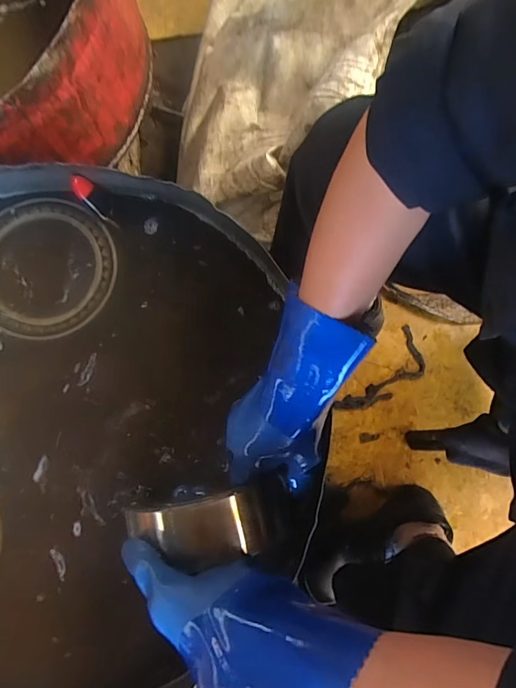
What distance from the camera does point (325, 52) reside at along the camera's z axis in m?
0.653

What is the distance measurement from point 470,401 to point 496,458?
23.6cm

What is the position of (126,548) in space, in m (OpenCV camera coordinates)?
(-0.114, 0.179, 0.373)

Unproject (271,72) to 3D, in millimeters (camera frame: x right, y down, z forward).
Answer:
(22, -428, 669)

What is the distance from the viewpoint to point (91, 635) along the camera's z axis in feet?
1.390

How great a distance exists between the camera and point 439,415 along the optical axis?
2.508 feet

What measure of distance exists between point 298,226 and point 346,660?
374mm

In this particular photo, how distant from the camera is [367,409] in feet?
2.522

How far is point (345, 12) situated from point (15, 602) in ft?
2.814

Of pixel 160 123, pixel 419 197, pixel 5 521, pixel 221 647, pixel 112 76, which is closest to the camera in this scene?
pixel 419 197

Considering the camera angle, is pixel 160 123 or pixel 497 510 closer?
pixel 497 510

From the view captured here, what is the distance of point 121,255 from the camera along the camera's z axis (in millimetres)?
500

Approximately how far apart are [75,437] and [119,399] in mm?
61

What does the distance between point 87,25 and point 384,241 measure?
1.560ft

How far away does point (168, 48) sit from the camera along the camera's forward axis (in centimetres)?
92.1

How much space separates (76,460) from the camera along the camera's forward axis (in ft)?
1.503

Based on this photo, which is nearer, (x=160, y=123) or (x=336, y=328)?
(x=336, y=328)

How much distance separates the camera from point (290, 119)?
0.669m

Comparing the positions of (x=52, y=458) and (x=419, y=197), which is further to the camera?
(x=52, y=458)

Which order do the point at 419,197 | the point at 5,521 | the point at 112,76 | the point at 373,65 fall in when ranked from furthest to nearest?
the point at 112,76 → the point at 373,65 → the point at 5,521 → the point at 419,197

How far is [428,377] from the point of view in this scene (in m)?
0.778

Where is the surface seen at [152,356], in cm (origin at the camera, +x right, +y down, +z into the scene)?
(-11.7, 1.4, 47.9)

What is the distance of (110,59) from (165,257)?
0.305 meters
